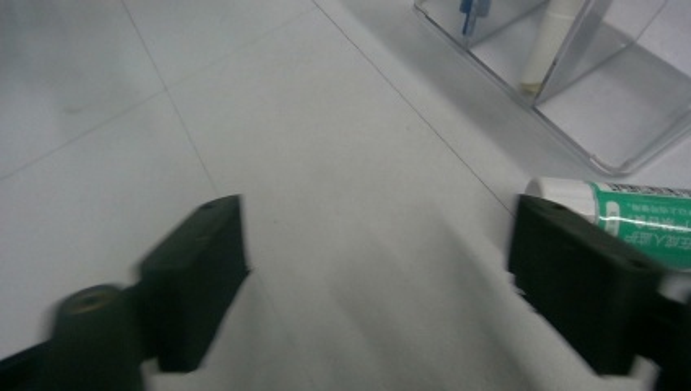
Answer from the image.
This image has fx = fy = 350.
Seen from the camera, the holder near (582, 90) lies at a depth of 14.7 centimetres.
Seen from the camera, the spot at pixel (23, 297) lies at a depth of 14.5 centimetres.
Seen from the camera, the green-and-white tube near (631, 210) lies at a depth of 10.0 centimetres.
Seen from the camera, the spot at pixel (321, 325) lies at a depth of 12.4 centimetres.
